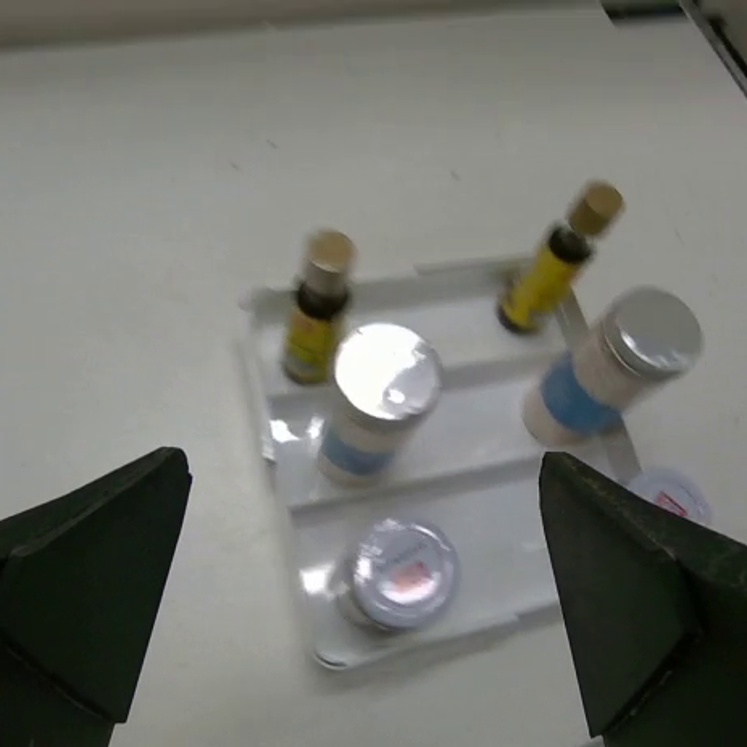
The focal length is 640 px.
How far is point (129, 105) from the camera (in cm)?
57.7
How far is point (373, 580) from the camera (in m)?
0.348
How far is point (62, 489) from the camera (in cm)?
43.8
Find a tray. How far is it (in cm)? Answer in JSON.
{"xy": [465, 475], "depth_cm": 48.1}
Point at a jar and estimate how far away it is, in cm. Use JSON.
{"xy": [644, 342], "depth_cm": 37.3}
